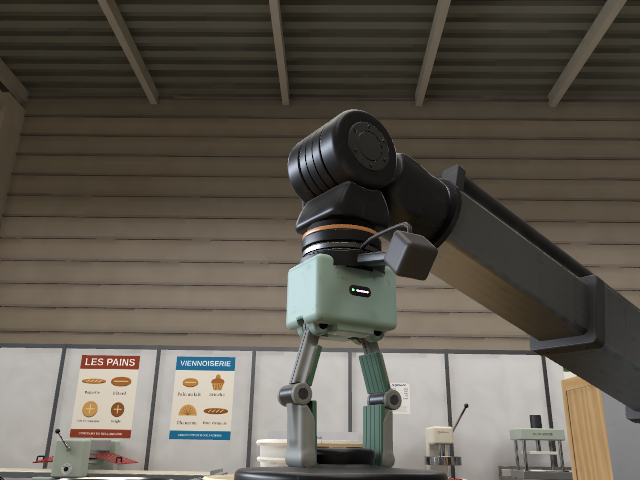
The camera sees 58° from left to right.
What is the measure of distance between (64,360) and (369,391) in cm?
615.1

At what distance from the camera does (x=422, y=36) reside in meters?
6.952

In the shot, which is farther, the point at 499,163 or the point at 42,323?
the point at 499,163

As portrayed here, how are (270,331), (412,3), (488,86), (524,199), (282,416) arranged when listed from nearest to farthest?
(282,416) → (412,3) → (270,331) → (524,199) → (488,86)

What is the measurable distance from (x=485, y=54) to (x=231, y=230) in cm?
390.7

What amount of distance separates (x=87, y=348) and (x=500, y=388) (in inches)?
165.76

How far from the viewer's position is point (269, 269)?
7.236m

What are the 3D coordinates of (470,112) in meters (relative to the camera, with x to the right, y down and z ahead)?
(2.084, -1.765, 7.966)

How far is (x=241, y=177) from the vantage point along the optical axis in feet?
25.180

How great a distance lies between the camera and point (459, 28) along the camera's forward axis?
6.784m

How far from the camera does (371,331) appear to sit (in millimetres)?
427

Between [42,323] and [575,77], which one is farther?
[575,77]

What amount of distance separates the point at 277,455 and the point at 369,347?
33.0cm

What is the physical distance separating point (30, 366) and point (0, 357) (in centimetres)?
33.8

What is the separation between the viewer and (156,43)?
723.1cm

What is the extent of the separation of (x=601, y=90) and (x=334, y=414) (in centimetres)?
576.6

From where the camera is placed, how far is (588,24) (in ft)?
21.934

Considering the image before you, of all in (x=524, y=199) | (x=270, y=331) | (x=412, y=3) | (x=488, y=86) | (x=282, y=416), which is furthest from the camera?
(x=488, y=86)

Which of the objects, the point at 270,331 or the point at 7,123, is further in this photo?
the point at 7,123

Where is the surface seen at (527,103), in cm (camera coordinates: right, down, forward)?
(288.6, -189.9, 800.3)

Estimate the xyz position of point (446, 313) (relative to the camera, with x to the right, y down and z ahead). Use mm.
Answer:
(1543, 896, 7017)

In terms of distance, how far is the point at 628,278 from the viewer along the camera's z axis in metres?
7.136

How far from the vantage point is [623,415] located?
1.091m
